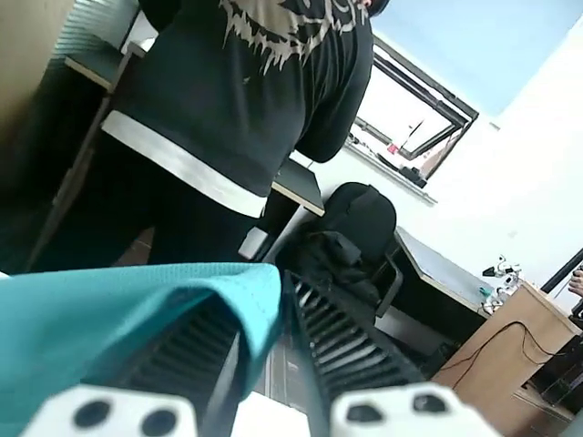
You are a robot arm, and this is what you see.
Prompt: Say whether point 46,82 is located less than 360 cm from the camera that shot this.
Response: Yes.

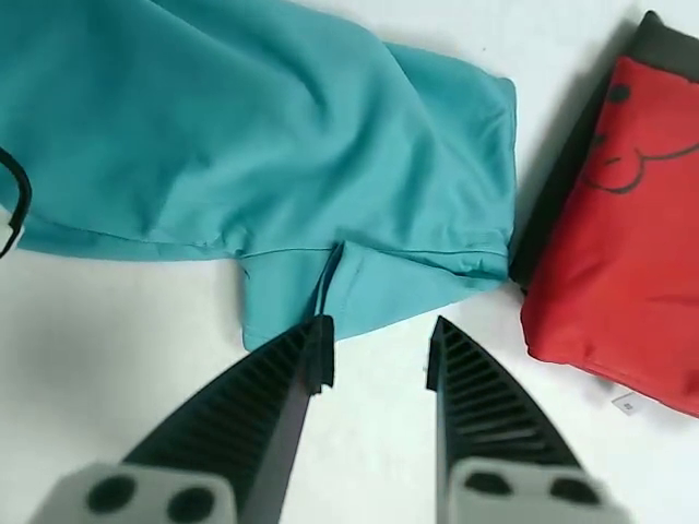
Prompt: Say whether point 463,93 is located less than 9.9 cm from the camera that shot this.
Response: No.

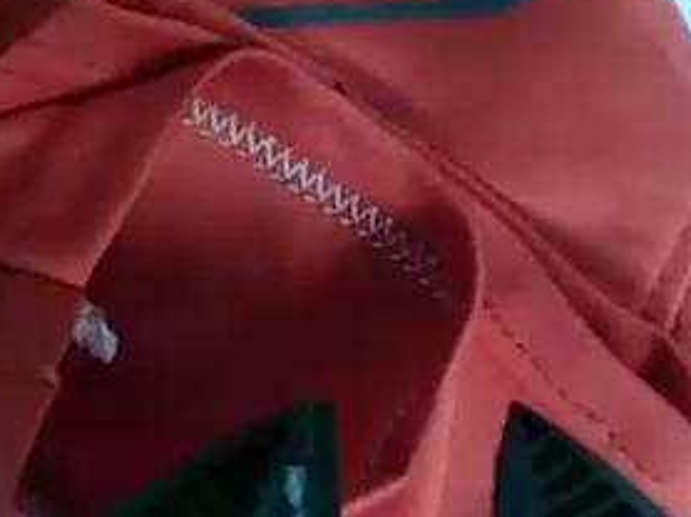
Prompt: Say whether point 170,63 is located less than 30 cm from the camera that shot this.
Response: Yes.

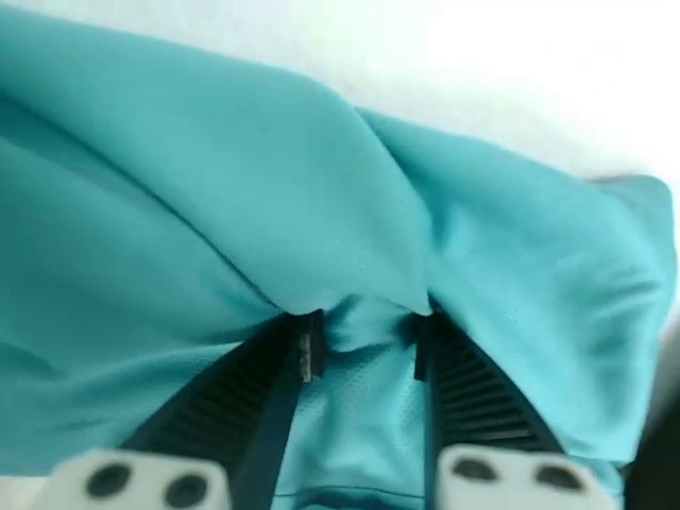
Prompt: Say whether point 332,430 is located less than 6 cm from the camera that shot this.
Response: No.

